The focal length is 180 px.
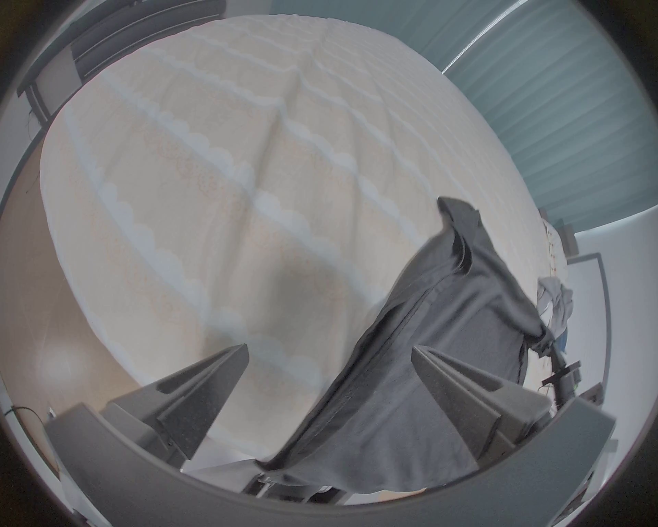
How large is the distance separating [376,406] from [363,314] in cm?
7.4

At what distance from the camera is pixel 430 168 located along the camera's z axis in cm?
19.7

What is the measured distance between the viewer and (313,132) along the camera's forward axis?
138mm

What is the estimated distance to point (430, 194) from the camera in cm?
18.5

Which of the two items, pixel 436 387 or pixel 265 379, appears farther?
pixel 265 379

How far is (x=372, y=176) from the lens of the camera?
0.15 metres

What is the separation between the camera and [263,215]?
0.11 meters

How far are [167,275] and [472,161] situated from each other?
49.4 cm

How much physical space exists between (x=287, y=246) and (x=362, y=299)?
66 mm

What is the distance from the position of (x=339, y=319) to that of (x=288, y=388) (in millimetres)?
59

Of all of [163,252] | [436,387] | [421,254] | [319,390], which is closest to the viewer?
[436,387]

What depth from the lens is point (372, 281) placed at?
0.447ft

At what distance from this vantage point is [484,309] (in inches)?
7.45

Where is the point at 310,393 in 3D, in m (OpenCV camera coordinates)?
(-0.012, 0.090, 0.106)

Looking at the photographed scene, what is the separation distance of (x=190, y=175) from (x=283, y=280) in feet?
0.33

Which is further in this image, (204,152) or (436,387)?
(204,152)

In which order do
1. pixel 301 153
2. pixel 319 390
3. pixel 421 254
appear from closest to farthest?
pixel 319 390 < pixel 301 153 < pixel 421 254

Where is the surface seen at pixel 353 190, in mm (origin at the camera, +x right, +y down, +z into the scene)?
(21, -61, 142)

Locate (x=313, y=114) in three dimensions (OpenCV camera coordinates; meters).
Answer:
(-0.015, -0.145, 0.141)

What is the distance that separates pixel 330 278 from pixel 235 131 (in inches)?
5.47

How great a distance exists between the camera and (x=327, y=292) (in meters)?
0.12

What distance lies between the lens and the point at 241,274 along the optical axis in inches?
4.05

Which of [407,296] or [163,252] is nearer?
[163,252]
